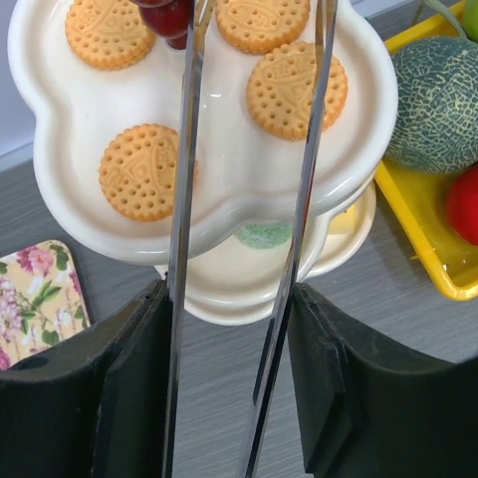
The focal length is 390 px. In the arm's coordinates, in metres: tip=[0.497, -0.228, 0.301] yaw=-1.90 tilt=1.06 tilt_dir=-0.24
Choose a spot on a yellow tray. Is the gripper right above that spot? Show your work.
Yellow tray: pixel (464, 271)
Where the gripper would land: (263, 299)
Offset right in the picture: about 0.189 m
Offset up in the picture: about 0.030 m
Picture right, in the arm's axes = (cos(yaw), sin(yaw)) = (cos(-1.90), sin(-1.90)) = (-0.323, -0.946)
Picture up, in the arm's axes = (-sin(yaw), cos(yaw)) = (0.946, -0.323)
Move = offset right * picture right + offset up * picture up = 0.189 * (-0.323, -0.946) + 0.030 * (0.946, -0.323) = (-0.033, -0.188) m
Target = tip + move = (0.497, -0.228) + (-0.033, -0.188) = (0.464, -0.416) m
Distance to move = sqrt((-0.033)^2 + (-0.188)^2) = 0.191 m
Lined up (within 0.02 m)? 0.191 >= 0.02, so no
